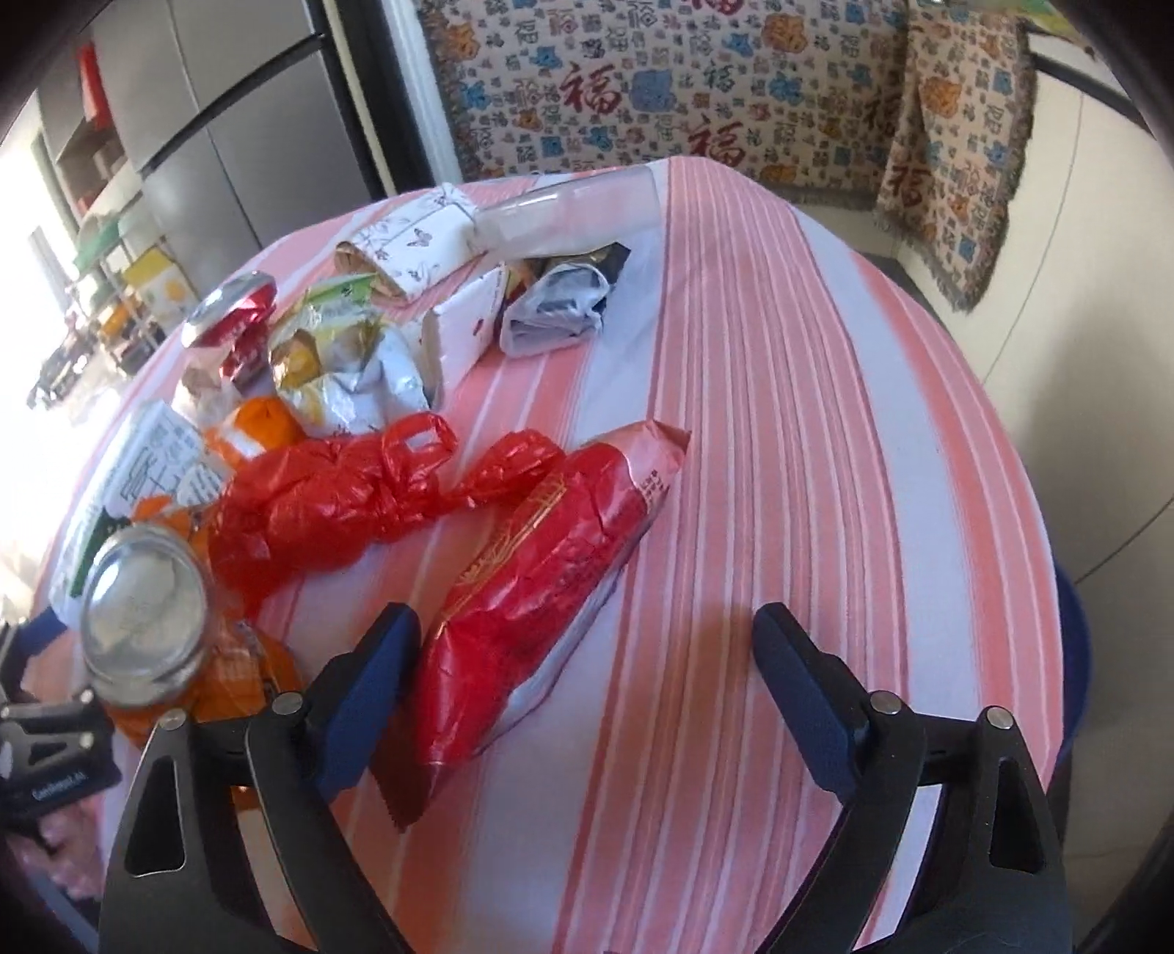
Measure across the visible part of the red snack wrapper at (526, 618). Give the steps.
Physical size ≈ 3.4 cm
Edge pixels: (460, 576), (574, 648)
Size in the image = √((574 - 460)² + (648 - 576)²) = 135 px
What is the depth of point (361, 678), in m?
0.080
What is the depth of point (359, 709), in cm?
7.7
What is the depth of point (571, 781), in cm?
9.5
